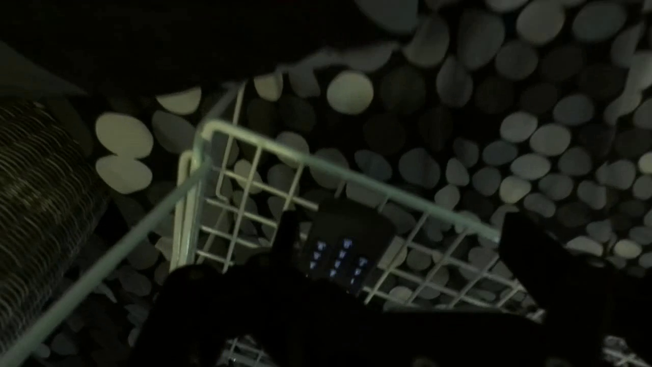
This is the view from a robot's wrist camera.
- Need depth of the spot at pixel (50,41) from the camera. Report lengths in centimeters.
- Close to 24.8 cm.
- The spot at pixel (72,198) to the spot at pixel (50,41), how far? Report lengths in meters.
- Around 0.216 m.
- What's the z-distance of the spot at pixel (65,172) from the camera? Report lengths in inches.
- That's 16.0 in.
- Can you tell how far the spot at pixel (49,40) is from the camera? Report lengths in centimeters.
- About 24.8 cm.
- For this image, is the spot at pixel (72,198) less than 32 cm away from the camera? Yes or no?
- no
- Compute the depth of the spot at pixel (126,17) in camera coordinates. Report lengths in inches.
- 9.3 in from the camera.
